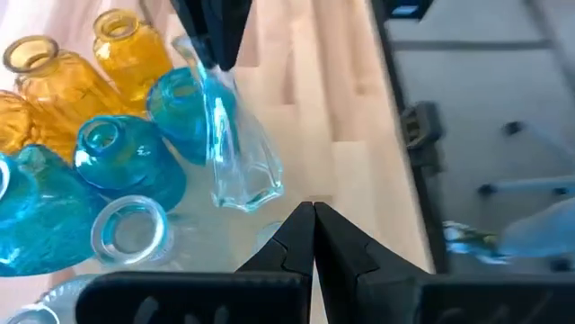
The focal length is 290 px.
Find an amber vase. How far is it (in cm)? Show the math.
Pixel: (130, 53)
Edge pixels: (108, 75), (159, 37)
Size in the image = sqrt((159 - 108)**2 + (75 - 37)**2) = 64 px
Actual size ~ 5.7 cm
Depth = focal length * actual size / size in the image = 290 * 5.7 / 64 = 25.8 cm
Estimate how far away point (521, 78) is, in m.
1.646
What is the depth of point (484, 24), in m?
1.792
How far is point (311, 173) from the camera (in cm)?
35.9
